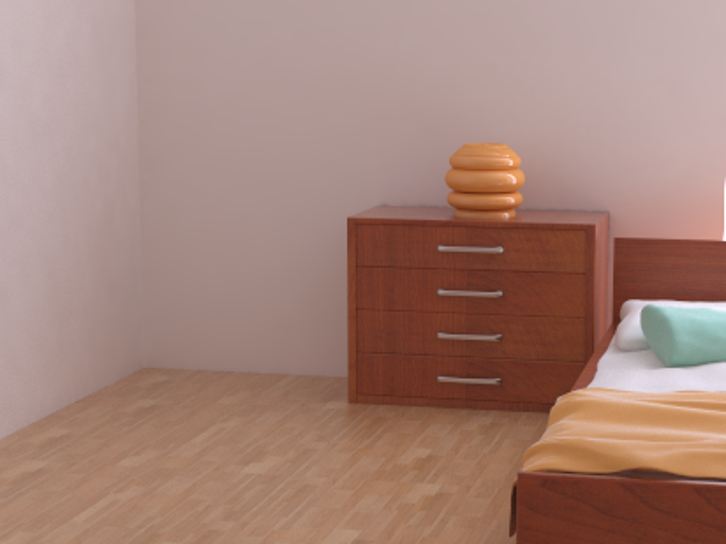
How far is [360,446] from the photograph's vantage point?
4627 millimetres

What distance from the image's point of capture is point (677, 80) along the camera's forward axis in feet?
17.0

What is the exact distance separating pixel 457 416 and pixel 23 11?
1829 mm

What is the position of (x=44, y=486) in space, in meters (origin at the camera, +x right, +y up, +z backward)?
(-0.84, -0.57, -4.23)

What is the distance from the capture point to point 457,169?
5.11 m

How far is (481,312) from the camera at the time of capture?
504cm

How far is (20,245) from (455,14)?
165cm

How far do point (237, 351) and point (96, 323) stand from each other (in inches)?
22.1

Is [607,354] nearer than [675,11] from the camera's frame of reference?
Yes

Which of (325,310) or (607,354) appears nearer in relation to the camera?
(607,354)

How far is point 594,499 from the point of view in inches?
125

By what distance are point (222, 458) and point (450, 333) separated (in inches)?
37.6

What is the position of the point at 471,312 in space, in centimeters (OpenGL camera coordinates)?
(35, -13, -505)

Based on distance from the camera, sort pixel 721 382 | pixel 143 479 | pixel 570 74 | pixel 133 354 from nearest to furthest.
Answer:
pixel 721 382 → pixel 143 479 → pixel 570 74 → pixel 133 354

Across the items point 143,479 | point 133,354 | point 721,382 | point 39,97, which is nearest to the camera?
point 721,382

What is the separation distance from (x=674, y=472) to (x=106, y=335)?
2.79 m

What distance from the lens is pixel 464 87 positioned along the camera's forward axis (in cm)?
537

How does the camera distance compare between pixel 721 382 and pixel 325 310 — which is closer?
pixel 721 382

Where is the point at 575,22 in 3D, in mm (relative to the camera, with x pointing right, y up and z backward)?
(716, 843, -5244)

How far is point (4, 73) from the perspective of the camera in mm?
4719

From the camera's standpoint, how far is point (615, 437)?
340 centimetres

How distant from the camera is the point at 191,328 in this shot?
575 centimetres

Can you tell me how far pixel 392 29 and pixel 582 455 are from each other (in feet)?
8.18
